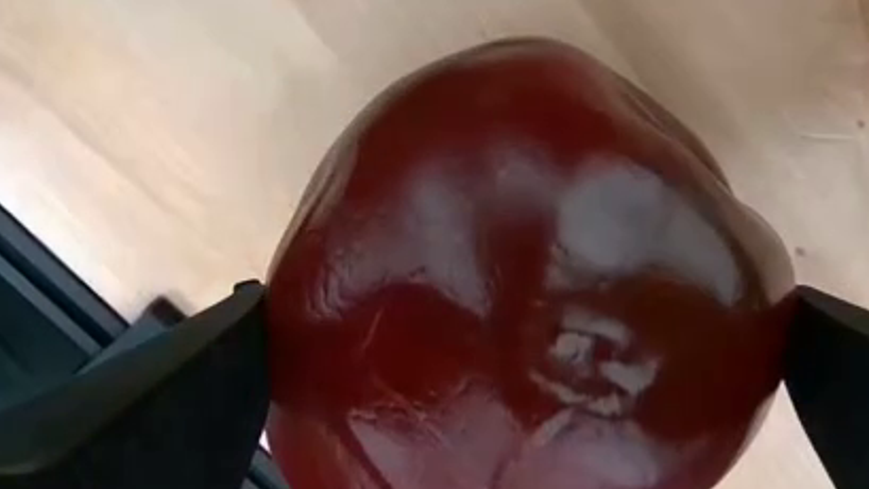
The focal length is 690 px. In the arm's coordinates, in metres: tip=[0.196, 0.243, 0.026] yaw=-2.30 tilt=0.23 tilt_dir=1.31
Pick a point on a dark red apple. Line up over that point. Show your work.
Dark red apple: pixel (527, 315)
Spot straight below the gripper: (540, 306)
Offset right in the picture ≈ 0.001 m
Offset up in the picture ≈ 0.016 m
Picture right, in the arm's axes = (cos(yaw), sin(yaw)) = (cos(-2.30), sin(-2.30)) = (-0.666, -0.746)
Picture up, in the arm's axes = (-sin(yaw), cos(yaw)) = (0.746, -0.666)
Move = offset right × picture right + offset up × picture up = 0.001 × (-0.666, -0.746) + 0.016 × (0.746, -0.666) = (0.011, -0.011) m
Goal = tip + move = (0.196, 0.243) + (0.011, -0.011) = (0.207, 0.232) m
Length of the move = √(0.011² + (-0.011)²) = 0.016 m
Lined up before the move (within 0.02 m)? 0.016 < 0.02, so yes
